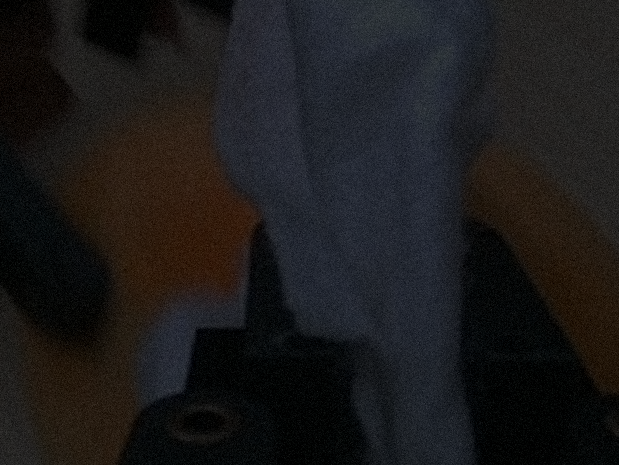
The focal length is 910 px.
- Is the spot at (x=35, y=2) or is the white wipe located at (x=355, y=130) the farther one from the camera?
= spot at (x=35, y=2)
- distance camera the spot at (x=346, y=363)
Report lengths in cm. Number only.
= 7.8
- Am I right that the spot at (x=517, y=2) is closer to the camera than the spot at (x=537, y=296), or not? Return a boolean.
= False
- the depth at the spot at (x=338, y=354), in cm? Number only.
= 7.7
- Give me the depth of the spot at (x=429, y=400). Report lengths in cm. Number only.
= 7.8
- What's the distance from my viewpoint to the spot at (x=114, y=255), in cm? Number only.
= 12.6
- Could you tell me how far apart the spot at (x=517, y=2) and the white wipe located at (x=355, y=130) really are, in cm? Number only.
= 30.7
